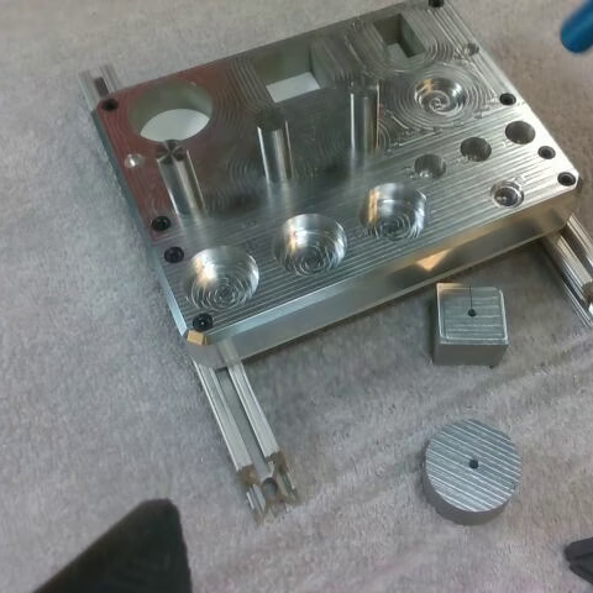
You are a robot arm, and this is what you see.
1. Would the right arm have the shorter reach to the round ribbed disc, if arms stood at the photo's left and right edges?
yes
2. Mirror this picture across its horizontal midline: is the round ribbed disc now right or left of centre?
right
